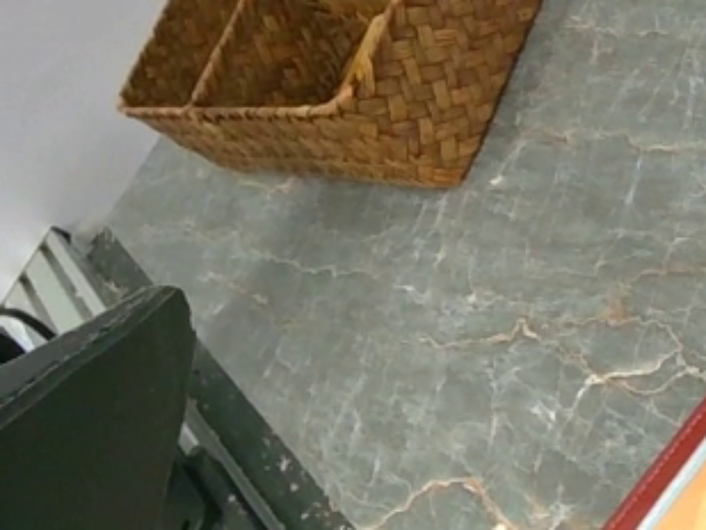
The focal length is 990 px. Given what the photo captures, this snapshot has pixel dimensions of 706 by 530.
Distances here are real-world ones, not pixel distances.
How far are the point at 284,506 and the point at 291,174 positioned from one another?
0.670ft

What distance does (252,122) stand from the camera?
51.0 centimetres

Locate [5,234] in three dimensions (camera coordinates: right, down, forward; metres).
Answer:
(-0.272, -0.027, 0.829)

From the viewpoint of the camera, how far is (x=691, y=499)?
1.002ft

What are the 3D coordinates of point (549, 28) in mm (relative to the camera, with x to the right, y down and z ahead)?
(97, -117, 472)

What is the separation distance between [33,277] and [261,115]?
40.1 cm

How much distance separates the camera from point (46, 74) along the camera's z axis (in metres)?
0.789

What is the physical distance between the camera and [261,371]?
53.3cm

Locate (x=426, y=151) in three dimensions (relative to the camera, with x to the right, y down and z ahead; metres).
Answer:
(0.035, -0.053, 0.458)

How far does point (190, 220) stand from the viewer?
2.183ft

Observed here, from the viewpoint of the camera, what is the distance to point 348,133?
0.458 metres

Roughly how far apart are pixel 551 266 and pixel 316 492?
0.153 metres

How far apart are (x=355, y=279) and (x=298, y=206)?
0.292 ft

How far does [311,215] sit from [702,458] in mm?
300

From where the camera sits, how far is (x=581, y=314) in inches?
15.12

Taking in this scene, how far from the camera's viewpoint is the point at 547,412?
378 mm

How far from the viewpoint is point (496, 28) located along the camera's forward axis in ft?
1.533

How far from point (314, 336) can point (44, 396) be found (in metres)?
0.406
